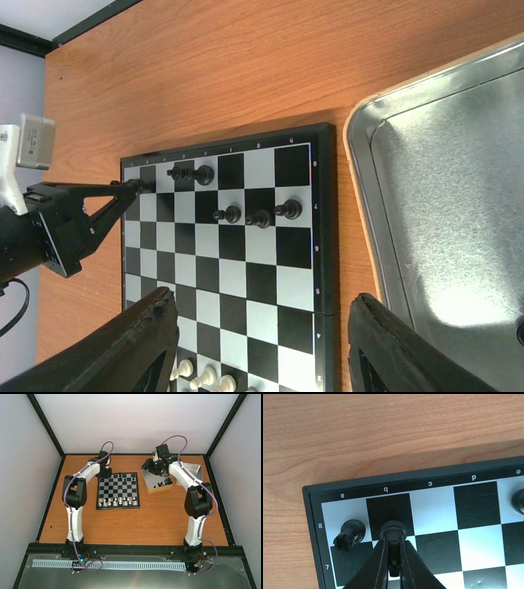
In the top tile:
the depth at point <23, 264>? Answer in cm. No need to be exact. It's about 25 cm away.
the depth at the tin tray at <442, 204>? Answer in cm. No need to be exact. It's about 20 cm away.
the depth at point <198, 66>? Answer in cm. No need to be exact. It's about 34 cm away.
the depth at point <250, 308>? Answer in cm. No need to be exact. It's about 27 cm away.
the depth at point <285, 65>? Answer in cm. No need to be exact. It's about 27 cm away.
the depth at point <364, 194>? Answer in cm. No need to be exact. It's about 19 cm away.
